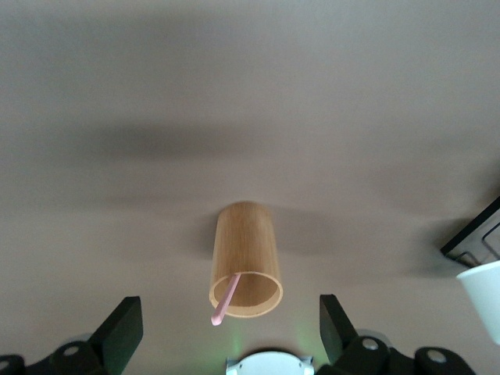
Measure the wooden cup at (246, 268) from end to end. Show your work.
Real span ≈ 14.6 cm
Endpoints: (246, 201), (246, 317)
Span in pixels = 317 - 201 = 116 px
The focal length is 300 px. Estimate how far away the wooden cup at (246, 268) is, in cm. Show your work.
Depth = focal length * real span / span in pixels = 300 * 14.6 / 116 = 37.8 cm
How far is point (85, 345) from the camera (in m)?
0.11
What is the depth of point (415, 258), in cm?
48.5
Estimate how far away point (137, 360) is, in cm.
63.1
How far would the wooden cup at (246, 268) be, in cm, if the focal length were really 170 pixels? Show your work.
Depth = focal length * real span / span in pixels = 170 * 14.6 / 116 = 21.4 cm
